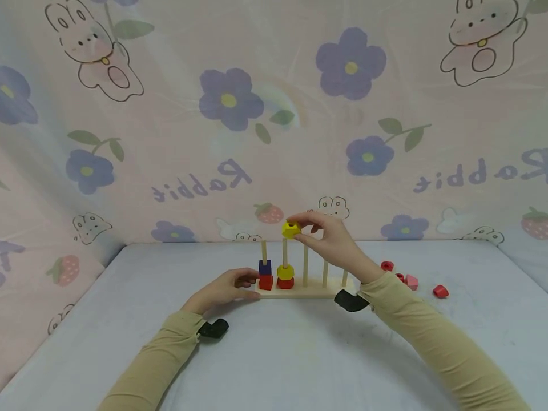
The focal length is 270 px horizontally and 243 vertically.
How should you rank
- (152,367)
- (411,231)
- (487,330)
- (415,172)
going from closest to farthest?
(152,367), (487,330), (415,172), (411,231)

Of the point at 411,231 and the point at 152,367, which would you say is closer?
the point at 152,367

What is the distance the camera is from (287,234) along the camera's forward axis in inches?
18.51

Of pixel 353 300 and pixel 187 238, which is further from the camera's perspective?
pixel 187 238

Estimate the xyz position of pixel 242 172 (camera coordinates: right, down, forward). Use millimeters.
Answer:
(-68, -79, 584)

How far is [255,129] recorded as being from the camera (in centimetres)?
51.6

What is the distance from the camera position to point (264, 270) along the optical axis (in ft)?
1.80

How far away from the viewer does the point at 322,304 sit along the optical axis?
54.1 cm

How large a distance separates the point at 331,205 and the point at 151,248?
510 millimetres

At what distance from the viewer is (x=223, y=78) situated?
17.97 inches

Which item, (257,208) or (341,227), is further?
(257,208)

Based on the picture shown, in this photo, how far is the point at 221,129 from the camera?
51.5 centimetres

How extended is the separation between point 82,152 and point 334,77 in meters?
0.53

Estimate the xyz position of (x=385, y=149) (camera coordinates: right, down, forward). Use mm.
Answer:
(236, -132, 559)

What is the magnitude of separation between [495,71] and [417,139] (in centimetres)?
16.1

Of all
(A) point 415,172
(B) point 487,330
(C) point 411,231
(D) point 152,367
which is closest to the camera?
(D) point 152,367

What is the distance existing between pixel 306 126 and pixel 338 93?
8.6 centimetres

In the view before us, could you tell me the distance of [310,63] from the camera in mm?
453

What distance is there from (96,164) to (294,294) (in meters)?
0.53

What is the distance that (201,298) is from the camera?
1.604 feet

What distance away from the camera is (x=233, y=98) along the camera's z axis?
18.73 inches

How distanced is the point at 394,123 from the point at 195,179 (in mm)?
433

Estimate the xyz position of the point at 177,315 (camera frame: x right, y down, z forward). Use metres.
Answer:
(-0.163, 0.206, 0.452)
